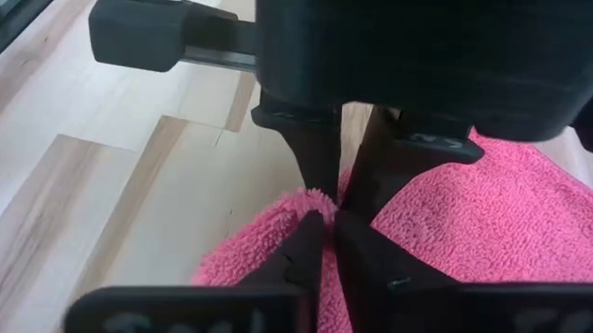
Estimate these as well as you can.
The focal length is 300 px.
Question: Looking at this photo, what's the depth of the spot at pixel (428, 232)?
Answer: 16.2 cm.

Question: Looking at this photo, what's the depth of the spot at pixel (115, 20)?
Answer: 8.5 cm.

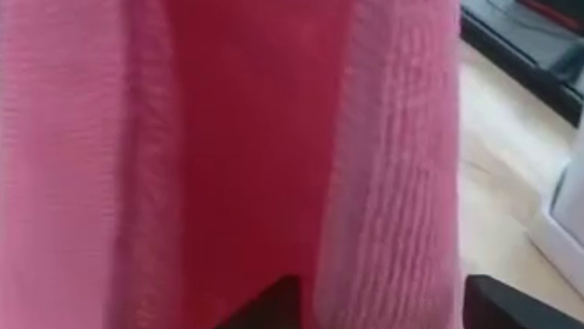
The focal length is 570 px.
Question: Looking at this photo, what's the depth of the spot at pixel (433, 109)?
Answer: 9.1 cm.

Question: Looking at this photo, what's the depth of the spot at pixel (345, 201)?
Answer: 9.4 cm.

